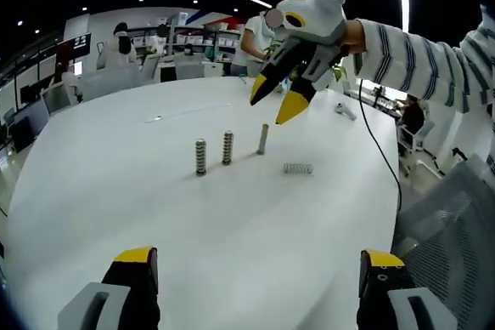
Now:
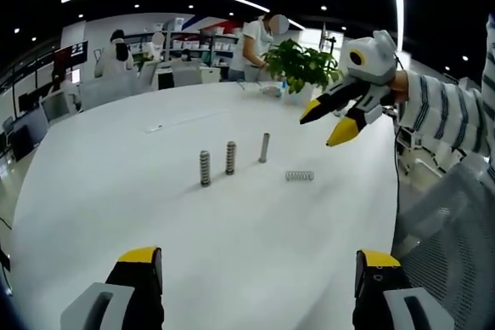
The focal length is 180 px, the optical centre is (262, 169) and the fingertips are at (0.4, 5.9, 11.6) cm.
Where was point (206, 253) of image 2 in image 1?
[200, 245]
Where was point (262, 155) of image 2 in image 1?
[261, 146]
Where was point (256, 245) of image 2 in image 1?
[251, 238]
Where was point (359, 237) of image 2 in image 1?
[359, 236]
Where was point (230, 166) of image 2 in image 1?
[227, 156]
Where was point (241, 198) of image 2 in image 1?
[237, 189]
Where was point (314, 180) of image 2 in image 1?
[313, 174]
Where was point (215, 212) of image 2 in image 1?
[209, 202]
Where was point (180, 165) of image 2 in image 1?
[176, 155]
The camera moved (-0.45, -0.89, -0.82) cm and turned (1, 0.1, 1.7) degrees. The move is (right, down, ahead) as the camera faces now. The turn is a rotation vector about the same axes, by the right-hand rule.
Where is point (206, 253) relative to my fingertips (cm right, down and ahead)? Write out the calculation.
Match in image 1: (200, 245)
Lens distortion: too large to triangulate
Depth by eye: about 17.9 cm
Right of the camera: about -6.3 cm
Down from the camera: about 9.4 cm
From the fingertips = (right, down, depth) - fingertips = (-6.3, 9.4, 17.9) - (0.4, 5.9, 11.6) = (-6.7, 3.5, 6.3) cm
Between the fingers? no
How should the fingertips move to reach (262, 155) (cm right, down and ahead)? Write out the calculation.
Match in image 1: (261, 146)
Lens distortion: small
Without the rotation = (261, 146) rotated by (-1, -0.1, -1.7) degrees = (260, 149)
Shift in y = 149 - 155 = -6 px, too small to triangulate
Depth by eye: about 34.7 cm
Right of the camera = (x - centre x) * depth / focal length = (262 - 262) * 34.7 / 180 = 0.0 cm
Down from the camera = (y - centre y) * depth / focal length = (155 - 169) * 34.7 / 180 = -2.7 cm
From the fingertips = (right, down, depth) - fingertips = (0.0, -2.7, 34.7) - (0.4, 5.9, 11.6) = (-0.4, -8.6, 23.1) cm
Between the fingers? no
